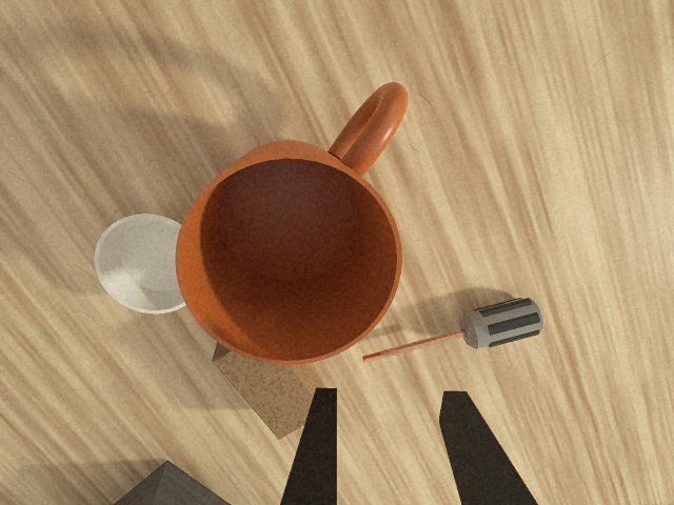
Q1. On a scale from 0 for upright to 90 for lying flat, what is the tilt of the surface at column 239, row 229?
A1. 90°

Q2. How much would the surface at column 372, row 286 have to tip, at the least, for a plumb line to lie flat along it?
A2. 0°

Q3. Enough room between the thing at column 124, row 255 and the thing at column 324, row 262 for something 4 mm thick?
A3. Yes

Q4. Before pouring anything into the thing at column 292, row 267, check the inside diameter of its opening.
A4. 72 mm

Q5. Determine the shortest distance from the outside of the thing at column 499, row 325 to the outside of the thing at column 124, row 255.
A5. 95 mm

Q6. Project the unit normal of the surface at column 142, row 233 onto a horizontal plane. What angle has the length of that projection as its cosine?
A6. 90°

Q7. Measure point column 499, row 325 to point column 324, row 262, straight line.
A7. 100 mm

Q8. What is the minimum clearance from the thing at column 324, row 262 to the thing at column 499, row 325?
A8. 51 mm

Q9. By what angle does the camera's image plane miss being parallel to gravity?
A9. 71°

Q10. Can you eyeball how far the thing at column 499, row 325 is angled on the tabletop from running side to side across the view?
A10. 13°

